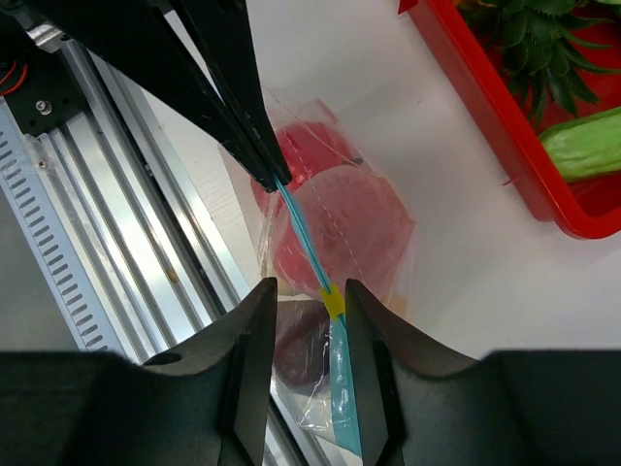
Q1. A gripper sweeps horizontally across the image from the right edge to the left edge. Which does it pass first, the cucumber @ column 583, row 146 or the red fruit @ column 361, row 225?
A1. The cucumber.

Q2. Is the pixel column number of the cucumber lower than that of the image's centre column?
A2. No.

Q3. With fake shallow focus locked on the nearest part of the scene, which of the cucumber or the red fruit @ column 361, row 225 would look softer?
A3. The cucumber.

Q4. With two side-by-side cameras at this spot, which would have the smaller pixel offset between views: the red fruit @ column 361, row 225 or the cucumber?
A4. The cucumber.

